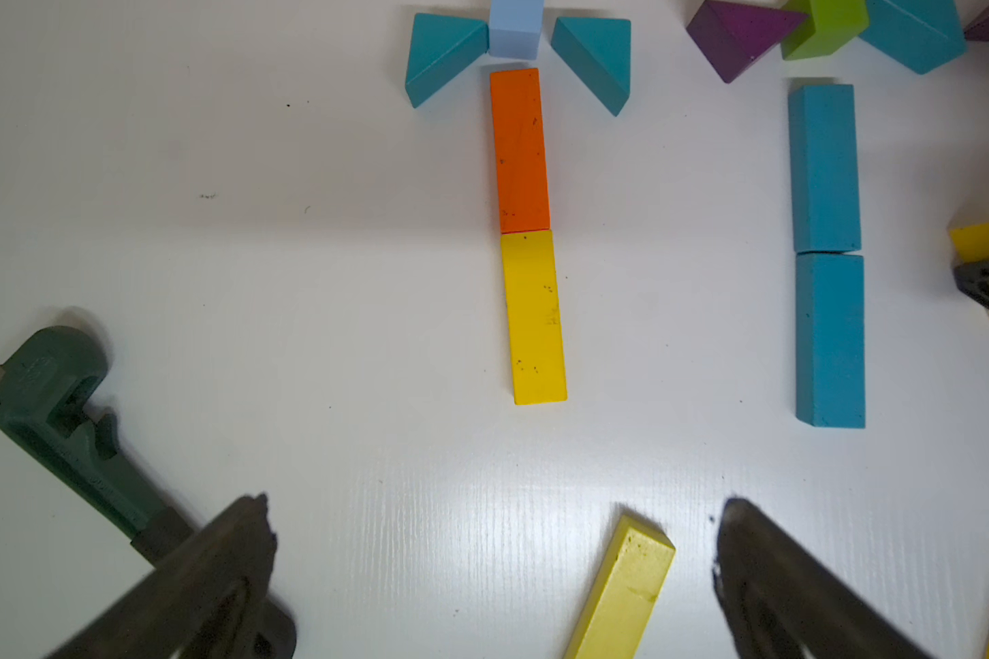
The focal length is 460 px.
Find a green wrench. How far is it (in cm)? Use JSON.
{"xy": [61, 422], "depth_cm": 25.4}
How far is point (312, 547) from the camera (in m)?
0.264
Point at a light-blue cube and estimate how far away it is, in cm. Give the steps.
Position in the image: (517, 15)
Opposite edges: (489, 15), (542, 20)
Size in pixels = √((542 − 489)² + (20 − 15)²) = 53 px
True size ≈ 2.9 cm
Depth = focal length × true size ÷ size in pixels = 460 × 2.9 ÷ 53 = 25.2 cm
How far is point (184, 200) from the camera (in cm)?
27.9
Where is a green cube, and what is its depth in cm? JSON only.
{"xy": [824, 15], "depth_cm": 24.8}
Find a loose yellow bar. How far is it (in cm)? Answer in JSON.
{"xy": [620, 599], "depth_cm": 24.5}
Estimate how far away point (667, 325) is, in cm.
26.9
